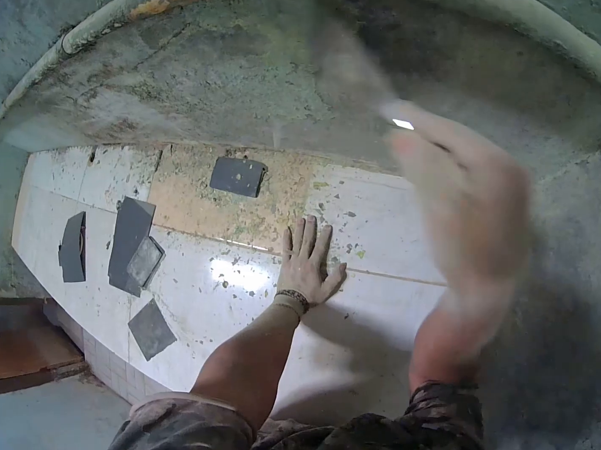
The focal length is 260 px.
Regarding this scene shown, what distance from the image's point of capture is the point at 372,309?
0.445m

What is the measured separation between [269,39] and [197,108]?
0.220m

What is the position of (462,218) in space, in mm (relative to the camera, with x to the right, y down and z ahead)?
(78, -3, 109)

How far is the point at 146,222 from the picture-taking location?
1.863 feet

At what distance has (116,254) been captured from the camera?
58.2 cm

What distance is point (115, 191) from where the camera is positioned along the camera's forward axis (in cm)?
61.2

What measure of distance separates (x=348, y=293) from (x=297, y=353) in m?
0.155

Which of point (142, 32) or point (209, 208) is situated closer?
point (142, 32)

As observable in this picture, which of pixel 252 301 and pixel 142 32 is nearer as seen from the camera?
pixel 142 32

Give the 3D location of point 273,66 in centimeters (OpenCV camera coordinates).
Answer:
(-3.2, -17.4, 24.8)

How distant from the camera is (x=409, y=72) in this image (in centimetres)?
20.3

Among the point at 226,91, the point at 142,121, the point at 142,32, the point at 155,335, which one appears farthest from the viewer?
the point at 155,335

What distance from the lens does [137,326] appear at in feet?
1.774

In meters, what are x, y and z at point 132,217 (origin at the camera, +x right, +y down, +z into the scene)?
(-0.443, -0.020, 0.583)

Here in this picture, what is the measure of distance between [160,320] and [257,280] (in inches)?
11.13

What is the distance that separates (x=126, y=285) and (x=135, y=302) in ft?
0.170

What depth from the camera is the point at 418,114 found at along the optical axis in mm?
135

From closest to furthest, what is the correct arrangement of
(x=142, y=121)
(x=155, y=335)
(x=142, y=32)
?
(x=142, y=32) → (x=142, y=121) → (x=155, y=335)

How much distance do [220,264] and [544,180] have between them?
612 millimetres

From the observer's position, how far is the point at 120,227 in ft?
1.940

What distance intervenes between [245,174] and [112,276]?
1.597 feet

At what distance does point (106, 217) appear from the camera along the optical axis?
0.608m

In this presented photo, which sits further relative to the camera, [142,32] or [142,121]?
[142,121]
